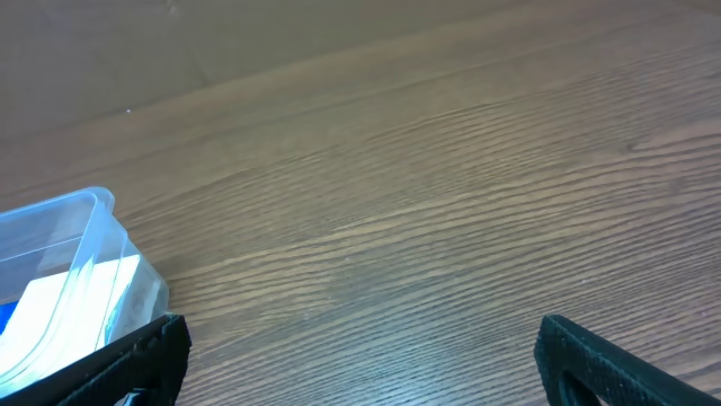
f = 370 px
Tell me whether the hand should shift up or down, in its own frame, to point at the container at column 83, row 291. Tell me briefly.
It's down.
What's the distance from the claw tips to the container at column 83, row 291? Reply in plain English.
Straight-line range from the fingertips to the container at column 83, row 291: 8.9 in.
